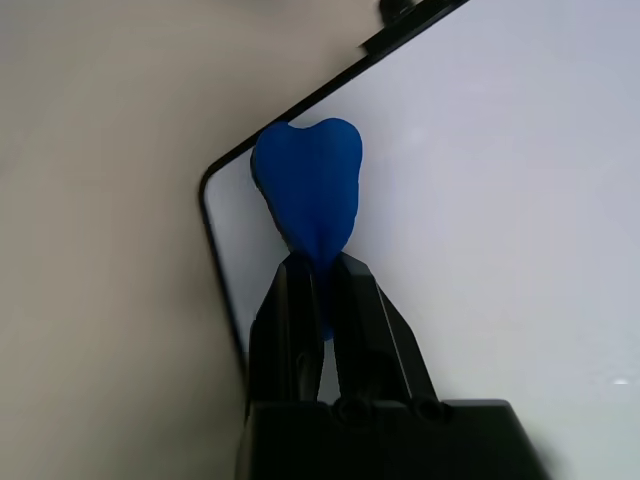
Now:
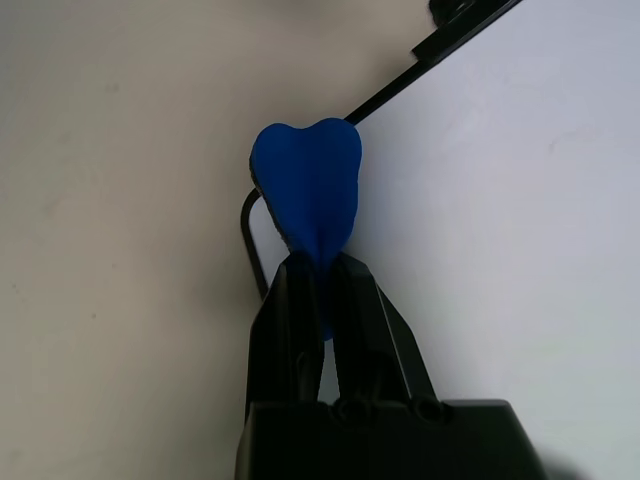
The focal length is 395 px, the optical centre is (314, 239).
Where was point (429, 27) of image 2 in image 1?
[377, 25]
